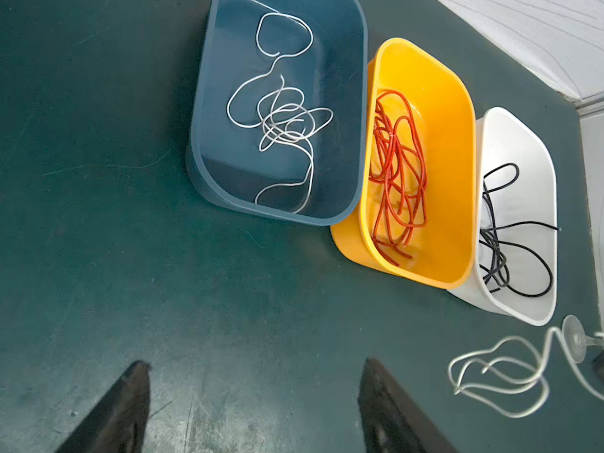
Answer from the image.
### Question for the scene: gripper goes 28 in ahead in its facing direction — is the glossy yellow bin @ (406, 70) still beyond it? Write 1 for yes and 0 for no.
0

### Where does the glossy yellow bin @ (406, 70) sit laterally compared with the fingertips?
Roughly 18.3 cm right for the glossy yellow bin @ (406, 70).

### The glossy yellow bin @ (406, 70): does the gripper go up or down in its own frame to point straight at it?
In the gripper's frame, pointing straight at the glossy yellow bin @ (406, 70) requires the gripper to move up.

